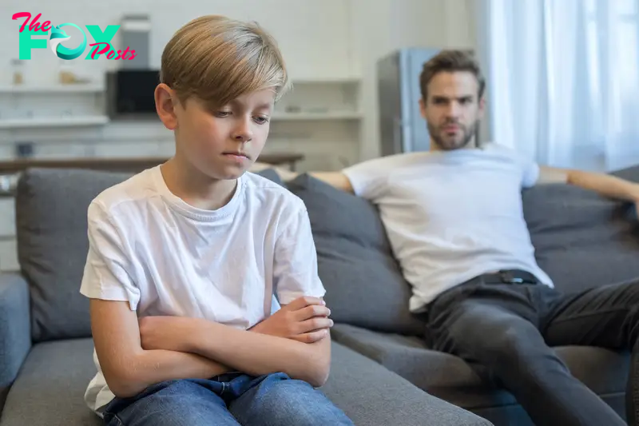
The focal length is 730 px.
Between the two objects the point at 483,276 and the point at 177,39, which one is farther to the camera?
the point at 483,276

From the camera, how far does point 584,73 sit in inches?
129

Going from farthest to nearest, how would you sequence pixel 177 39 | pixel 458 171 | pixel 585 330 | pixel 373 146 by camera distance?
pixel 373 146, pixel 458 171, pixel 585 330, pixel 177 39

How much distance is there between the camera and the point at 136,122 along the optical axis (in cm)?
572

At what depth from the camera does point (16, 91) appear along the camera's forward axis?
5480 mm

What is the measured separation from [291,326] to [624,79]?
2399 millimetres

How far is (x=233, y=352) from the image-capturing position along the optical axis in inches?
45.1

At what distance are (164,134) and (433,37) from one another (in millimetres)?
2218

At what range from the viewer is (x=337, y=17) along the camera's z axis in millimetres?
6102

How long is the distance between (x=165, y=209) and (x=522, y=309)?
106 centimetres

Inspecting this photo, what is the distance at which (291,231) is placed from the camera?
1.28 m

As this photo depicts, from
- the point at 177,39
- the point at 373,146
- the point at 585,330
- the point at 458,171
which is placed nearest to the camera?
the point at 177,39

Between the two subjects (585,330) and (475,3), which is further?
(475,3)

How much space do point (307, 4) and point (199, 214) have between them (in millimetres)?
5133

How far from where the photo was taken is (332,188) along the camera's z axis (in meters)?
2.20

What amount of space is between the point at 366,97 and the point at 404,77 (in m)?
1.43

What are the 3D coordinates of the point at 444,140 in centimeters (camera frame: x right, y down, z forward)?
(40, -23, 229)

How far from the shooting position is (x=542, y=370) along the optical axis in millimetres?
1499

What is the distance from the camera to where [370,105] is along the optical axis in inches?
221

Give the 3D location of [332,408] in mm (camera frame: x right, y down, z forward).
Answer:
(20, 295, 1092)

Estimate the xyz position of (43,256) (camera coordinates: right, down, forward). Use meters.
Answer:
(-0.73, 0.12, 1.92)

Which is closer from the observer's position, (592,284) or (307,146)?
(592,284)

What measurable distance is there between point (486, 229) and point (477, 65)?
23.1 inches
